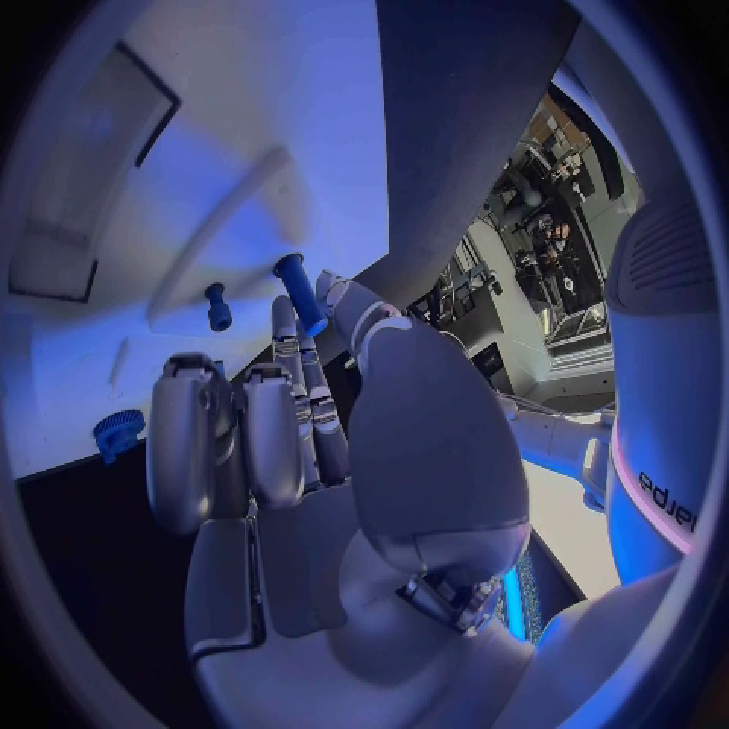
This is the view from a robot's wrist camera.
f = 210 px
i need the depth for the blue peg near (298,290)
12.2 cm
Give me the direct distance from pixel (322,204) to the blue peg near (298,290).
4.5 cm
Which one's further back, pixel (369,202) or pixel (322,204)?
pixel (369,202)
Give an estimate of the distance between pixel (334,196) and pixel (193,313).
10.4 cm
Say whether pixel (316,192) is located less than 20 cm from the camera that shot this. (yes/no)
yes
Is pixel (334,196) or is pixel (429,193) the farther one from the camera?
pixel (429,193)
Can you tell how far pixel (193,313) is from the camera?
10.1 cm
